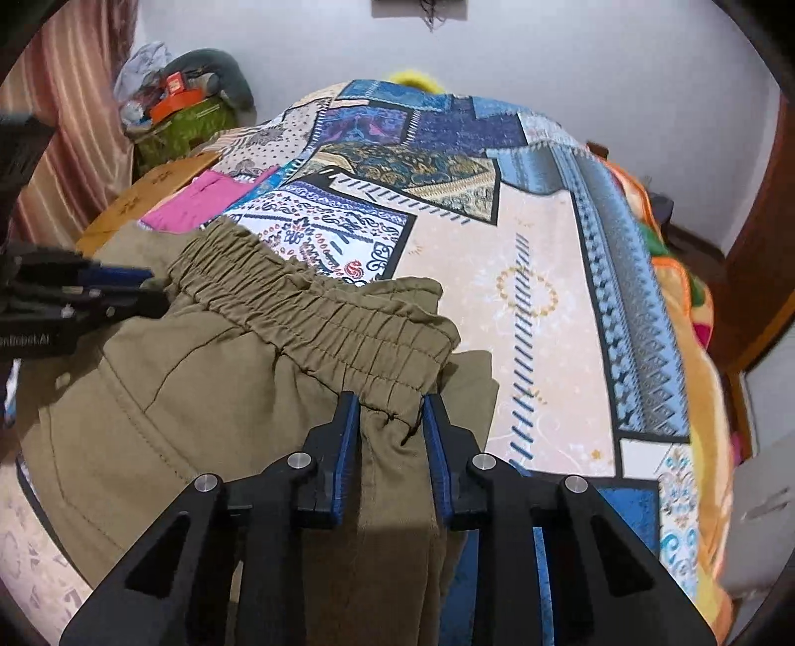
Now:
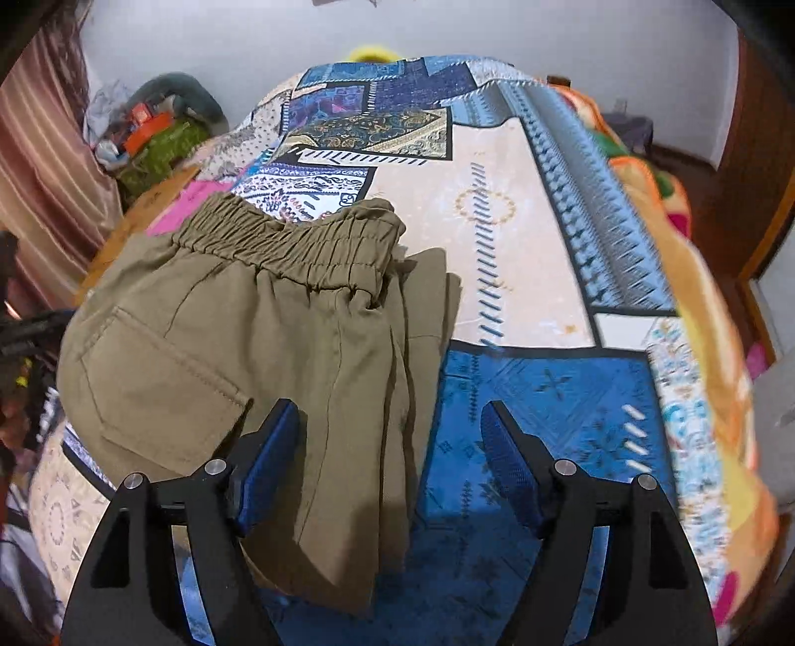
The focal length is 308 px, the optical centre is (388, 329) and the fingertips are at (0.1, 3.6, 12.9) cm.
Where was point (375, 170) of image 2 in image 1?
[415, 219]
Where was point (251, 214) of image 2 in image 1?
[269, 262]
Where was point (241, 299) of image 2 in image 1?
[251, 388]
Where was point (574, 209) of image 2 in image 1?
[614, 313]
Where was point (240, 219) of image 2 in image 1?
[256, 268]
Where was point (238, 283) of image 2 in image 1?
[249, 365]
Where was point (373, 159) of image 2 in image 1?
[414, 205]
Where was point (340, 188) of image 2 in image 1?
[374, 235]
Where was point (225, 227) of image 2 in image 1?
[236, 276]
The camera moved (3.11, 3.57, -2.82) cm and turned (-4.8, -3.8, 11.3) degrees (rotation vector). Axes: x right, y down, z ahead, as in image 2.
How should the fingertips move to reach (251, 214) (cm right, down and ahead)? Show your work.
Same point in image 1: (269, 262)
Lens distortion: too large to triangulate
Depth ≈ 18.1 cm
Right of the camera ≈ -9.2 cm
Down from the camera ≈ -7.7 cm
From the fingertips = (right, down, depth) − fingertips = (-9.2, -7.7, 18.1) − (0.1, 3.6, 12.9) = (-9.3, -11.3, 5.2) cm
Would closing now pinch that exact spot? no
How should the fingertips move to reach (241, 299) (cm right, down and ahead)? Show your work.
Same point in image 1: (251, 388)
Lens distortion: too large to triangulate
Depth ≈ 14.1 cm
Right of the camera ≈ -7.4 cm
Down from the camera ≈ -1.5 cm
From the fingertips = (right, down, depth) − fingertips = (-7.4, -1.5, 14.1) − (0.1, 3.6, 12.9) = (-7.5, -5.1, 1.2) cm
Would closing now pinch that exact spot? no
